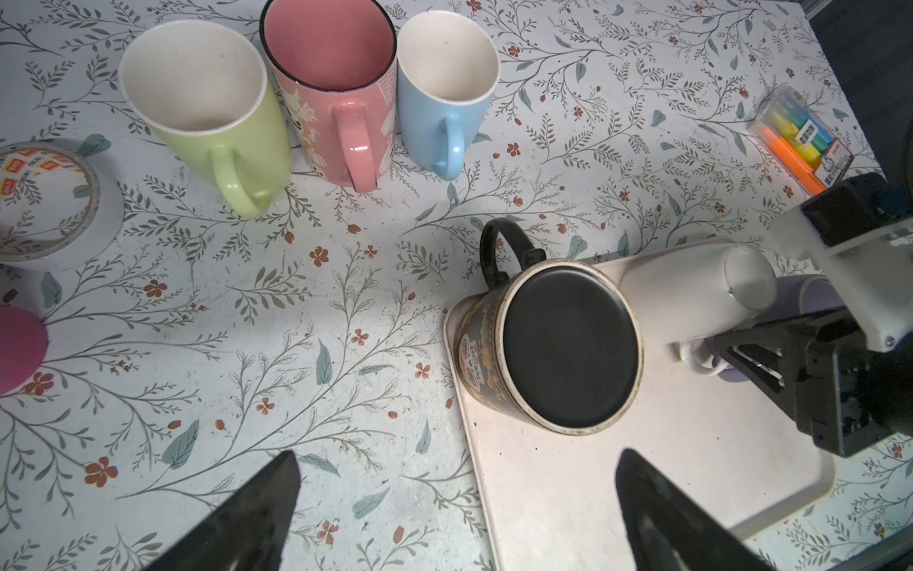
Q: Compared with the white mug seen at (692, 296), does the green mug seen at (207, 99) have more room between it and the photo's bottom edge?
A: yes
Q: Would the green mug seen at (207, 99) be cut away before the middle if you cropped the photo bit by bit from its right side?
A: no
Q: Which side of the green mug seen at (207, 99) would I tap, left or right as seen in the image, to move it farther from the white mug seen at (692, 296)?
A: right
